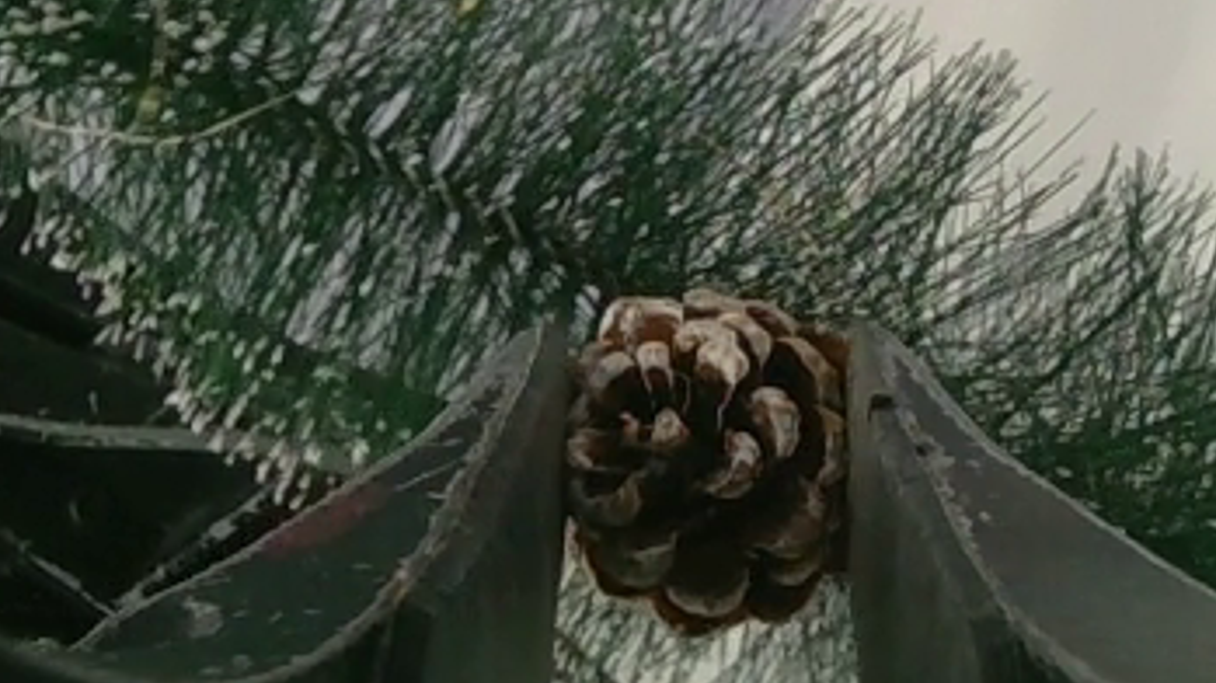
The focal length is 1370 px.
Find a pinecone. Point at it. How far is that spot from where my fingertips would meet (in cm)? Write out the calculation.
Where the fingertips would meet: pixel (714, 361), depth ≈ 14.9 cm
Pinecone: pixel (705, 475), depth ≈ 13.7 cm
Forward = object depth − fingertip depth = 13.7 − 14.9 = -1.2 cm
Right of the fingertips ≈ -0.1 cm
Down from the fingertips ≈ 1.0 cm
Distance = √(forward² + right² + down²) = √((-1.2)² + (-0.1)² + 1.0²) = 1.6 cm
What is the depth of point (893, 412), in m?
0.118
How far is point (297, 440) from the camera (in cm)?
18.1
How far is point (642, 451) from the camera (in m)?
0.137
